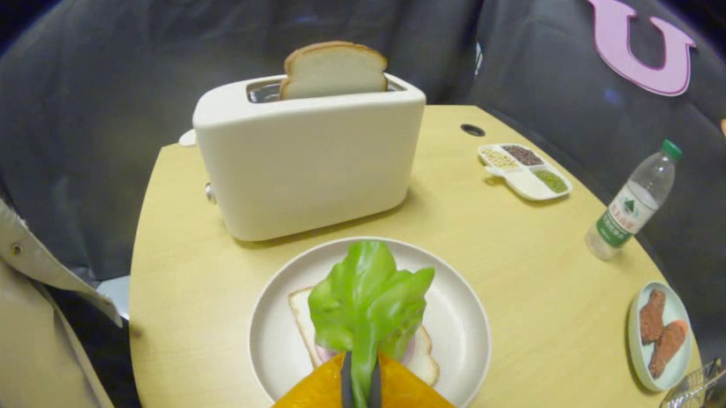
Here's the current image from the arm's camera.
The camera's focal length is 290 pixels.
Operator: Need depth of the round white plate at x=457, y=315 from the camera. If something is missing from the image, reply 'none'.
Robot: 229 mm
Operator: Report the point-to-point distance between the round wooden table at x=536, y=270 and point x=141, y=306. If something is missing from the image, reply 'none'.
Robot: 454 mm
